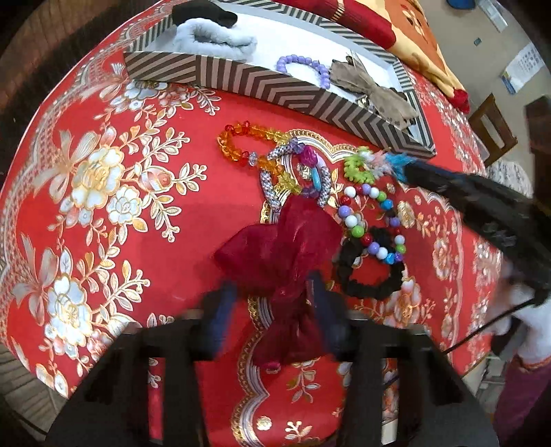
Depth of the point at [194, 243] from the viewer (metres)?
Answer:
About 0.128 m.
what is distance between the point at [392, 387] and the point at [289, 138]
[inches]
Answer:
About 9.8 in.
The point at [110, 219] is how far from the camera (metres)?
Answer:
About 0.114 m.
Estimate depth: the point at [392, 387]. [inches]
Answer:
About 5.4 in.
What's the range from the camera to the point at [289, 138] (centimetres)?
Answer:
About 15.5 cm.
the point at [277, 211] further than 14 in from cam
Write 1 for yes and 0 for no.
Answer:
0
